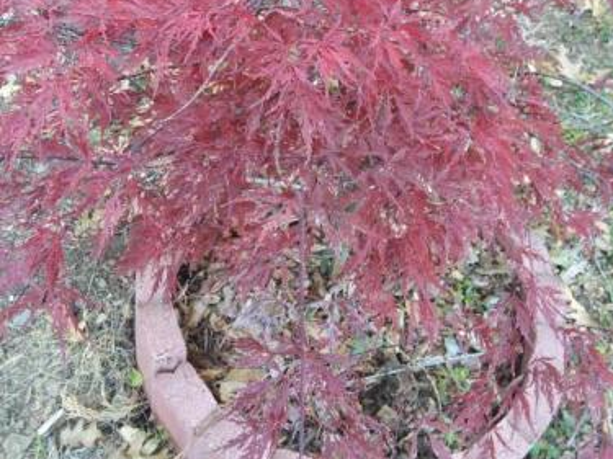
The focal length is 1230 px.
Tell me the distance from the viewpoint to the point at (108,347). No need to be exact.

1.6 m or so.

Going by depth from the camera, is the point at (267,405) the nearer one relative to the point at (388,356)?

yep

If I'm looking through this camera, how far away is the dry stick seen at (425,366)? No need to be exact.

It's about 1.5 m away.

